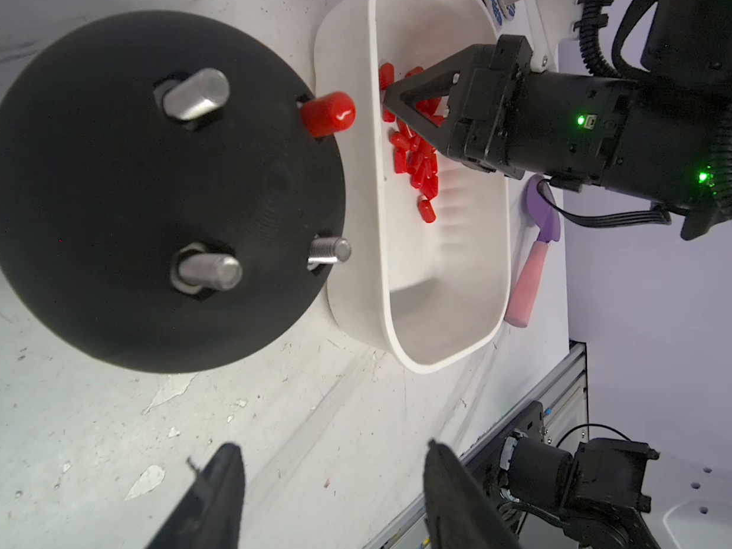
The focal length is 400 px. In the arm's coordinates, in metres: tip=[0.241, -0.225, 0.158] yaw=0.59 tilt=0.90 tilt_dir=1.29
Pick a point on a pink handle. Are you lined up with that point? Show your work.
Pink handle: pixel (521, 303)
Going straight down, the gripper lands at: (142, 363)
Error right in the picture ≈ 0.408 m
Error up in the picture ≈ 0.001 m
Picture right, in the arm's axes = (cos(yaw), sin(yaw)) = (cos(0.59), sin(0.59)) = (0.831, 0.556)
Picture up, in the arm's axes = (-sin(yaw), cos(yaw)) = (-0.556, 0.831)
Move = error right * picture right + error up * picture up = 0.408 * (0.831, 0.556) + 0.001 * (-0.556, 0.831) = (0.338, 0.228) m
Target = tip + move = (0.241, -0.225) + (0.338, 0.228) = (0.579, 0.003) m
Length of the move = sqrt(0.338^2 + 0.228^2) = 0.408 m
Lined up (within 0.02 m)? 0.408 >= 0.02, so no
